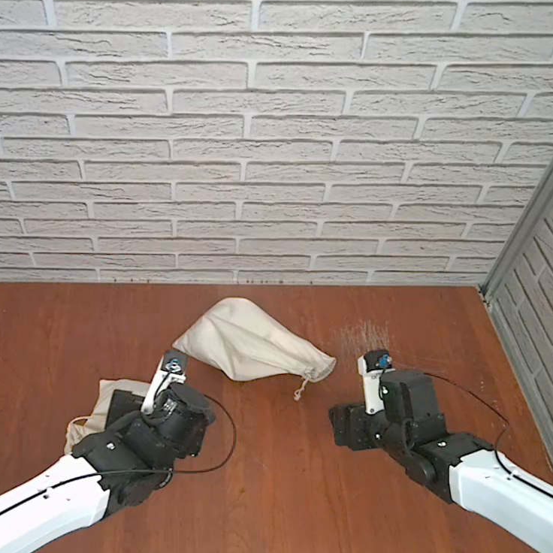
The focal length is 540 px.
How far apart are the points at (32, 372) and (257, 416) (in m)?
0.46
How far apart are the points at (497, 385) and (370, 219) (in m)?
0.41
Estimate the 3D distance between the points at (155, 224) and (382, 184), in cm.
46.3
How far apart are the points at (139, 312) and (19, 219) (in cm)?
31.5
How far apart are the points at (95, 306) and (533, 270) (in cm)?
92.5
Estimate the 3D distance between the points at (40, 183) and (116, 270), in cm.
26.2
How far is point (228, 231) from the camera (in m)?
1.15
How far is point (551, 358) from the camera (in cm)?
106.1
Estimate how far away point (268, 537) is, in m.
0.88
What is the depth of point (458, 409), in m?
1.03
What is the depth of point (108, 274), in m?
1.25
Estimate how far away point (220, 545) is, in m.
0.87
